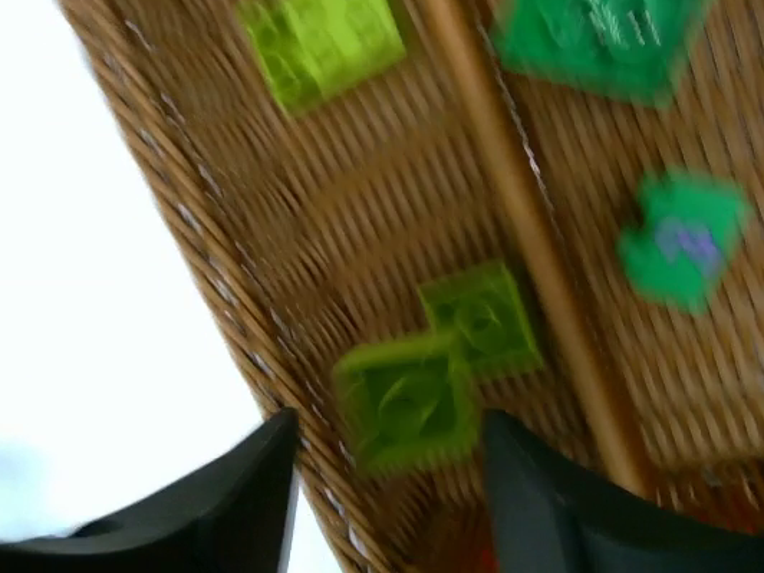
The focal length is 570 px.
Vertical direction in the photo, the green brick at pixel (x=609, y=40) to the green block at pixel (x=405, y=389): down.
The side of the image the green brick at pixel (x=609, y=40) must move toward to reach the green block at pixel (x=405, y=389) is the left.
